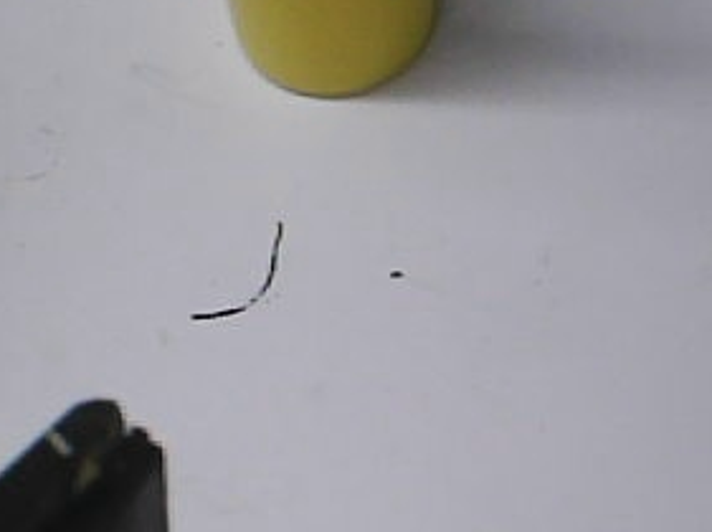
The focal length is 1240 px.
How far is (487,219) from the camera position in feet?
1.16

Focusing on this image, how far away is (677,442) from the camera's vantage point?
0.32m

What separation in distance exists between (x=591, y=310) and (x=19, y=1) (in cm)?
20.5

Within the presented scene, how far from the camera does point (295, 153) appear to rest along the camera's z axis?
0.37 metres

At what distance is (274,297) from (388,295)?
0.103ft

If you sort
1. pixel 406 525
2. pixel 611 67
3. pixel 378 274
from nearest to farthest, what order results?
1. pixel 406 525
2. pixel 378 274
3. pixel 611 67

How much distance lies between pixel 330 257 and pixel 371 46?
0.06m

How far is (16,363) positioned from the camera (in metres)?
0.34

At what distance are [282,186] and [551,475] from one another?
0.11 m

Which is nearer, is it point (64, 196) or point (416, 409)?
point (416, 409)

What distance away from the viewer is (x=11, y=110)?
0.38m

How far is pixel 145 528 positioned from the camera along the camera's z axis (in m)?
0.11

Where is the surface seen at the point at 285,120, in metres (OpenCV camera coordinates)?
(-0.021, -0.044, 0.373)

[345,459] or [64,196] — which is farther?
[64,196]

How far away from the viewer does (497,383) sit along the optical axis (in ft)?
1.09

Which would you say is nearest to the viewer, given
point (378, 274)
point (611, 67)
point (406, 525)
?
point (406, 525)

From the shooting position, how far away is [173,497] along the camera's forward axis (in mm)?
325

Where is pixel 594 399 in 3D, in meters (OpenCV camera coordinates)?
(0.062, 0.035, 0.329)

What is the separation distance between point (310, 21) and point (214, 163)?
0.06 m

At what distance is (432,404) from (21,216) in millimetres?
130

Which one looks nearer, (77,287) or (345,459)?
(345,459)

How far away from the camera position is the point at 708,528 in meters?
0.31

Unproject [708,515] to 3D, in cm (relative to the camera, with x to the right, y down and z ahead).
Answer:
(8.8, 6.2, 31.4)
